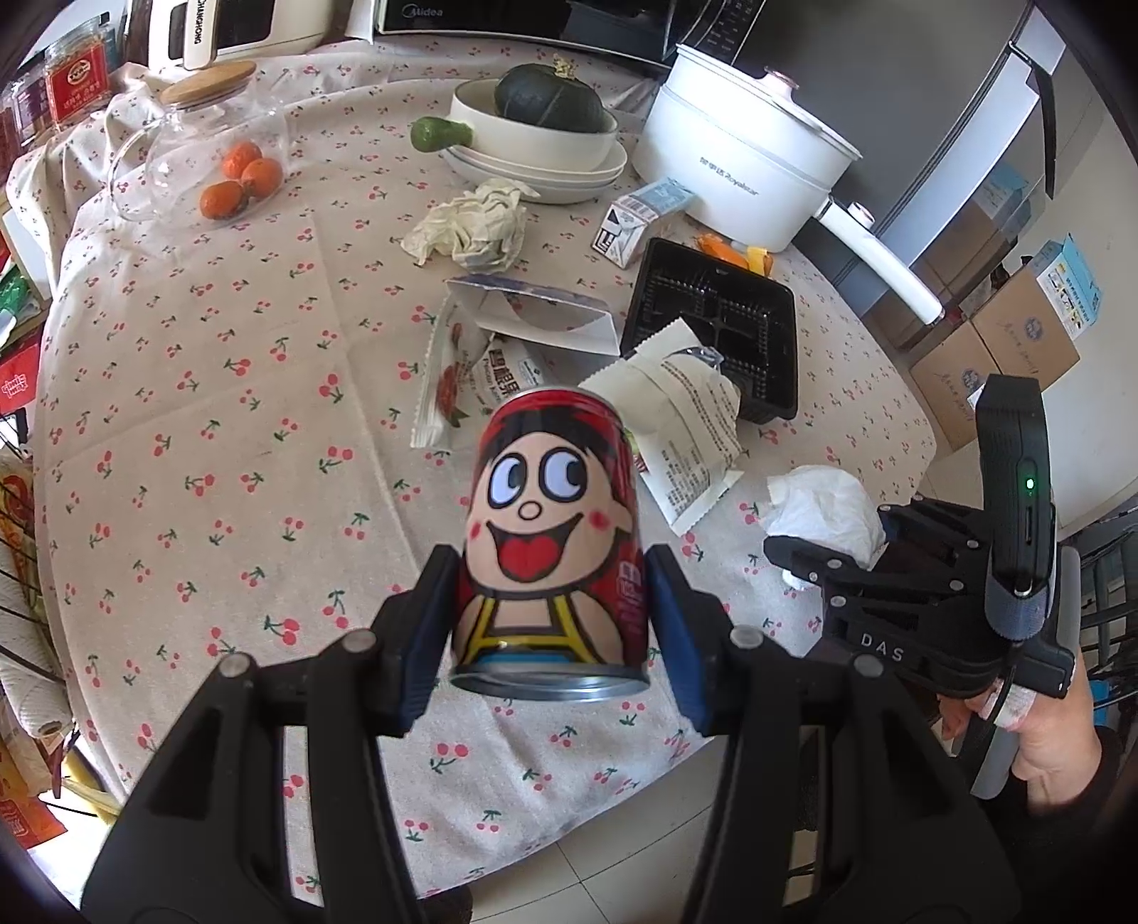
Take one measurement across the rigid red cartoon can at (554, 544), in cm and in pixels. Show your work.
Real size ≈ 4.3 cm
Edges: (465, 543), (640, 545)
Apparent size = √((640 - 465)² + (545 - 543)²) = 175 px
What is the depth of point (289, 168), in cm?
29.1
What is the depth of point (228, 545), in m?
0.161
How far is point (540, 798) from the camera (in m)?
0.147
